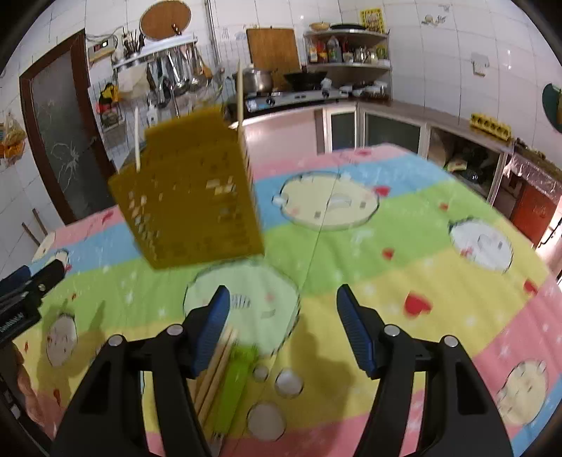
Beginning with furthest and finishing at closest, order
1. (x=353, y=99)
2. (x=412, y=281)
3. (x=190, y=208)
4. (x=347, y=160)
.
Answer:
(x=353, y=99) > (x=347, y=160) > (x=190, y=208) > (x=412, y=281)

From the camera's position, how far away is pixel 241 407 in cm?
11.9

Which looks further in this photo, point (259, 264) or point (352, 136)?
point (352, 136)

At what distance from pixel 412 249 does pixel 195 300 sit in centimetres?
23.5

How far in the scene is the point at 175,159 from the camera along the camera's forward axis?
171 millimetres

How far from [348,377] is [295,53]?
2016 mm

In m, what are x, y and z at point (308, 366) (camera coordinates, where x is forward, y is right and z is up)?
(0.140, 0.020, -0.103)

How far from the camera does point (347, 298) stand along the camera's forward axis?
100 millimetres

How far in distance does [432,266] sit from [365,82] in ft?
6.76

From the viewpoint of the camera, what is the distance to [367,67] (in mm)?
1450

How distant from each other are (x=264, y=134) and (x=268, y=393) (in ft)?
3.99

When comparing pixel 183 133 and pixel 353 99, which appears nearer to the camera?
pixel 183 133

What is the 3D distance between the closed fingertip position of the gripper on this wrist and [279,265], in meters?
0.10

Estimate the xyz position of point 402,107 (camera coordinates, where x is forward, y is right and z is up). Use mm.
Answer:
(1153, 836, 860)

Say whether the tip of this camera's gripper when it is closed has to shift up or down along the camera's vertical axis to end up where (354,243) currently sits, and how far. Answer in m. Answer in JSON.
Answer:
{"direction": "up", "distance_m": 0.022}

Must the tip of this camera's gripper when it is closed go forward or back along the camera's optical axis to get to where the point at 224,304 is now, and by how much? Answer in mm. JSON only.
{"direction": "back", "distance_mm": 22}

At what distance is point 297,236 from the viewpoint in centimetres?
25.4

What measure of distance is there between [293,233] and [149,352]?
8.37 inches

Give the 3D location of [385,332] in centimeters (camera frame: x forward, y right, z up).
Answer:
(7.1, 4.1, -4.0)

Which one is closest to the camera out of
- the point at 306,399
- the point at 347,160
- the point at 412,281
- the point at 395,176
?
the point at 306,399

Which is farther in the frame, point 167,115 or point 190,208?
point 167,115

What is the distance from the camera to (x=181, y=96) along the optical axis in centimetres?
113.0

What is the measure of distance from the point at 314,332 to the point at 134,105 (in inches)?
63.81

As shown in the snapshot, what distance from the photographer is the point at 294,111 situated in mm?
1095

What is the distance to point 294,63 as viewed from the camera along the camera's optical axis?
1.42 meters

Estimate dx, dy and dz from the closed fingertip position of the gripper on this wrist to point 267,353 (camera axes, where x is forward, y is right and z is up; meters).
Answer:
(0.024, -0.013, -0.061)

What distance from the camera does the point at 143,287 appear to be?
0.720ft
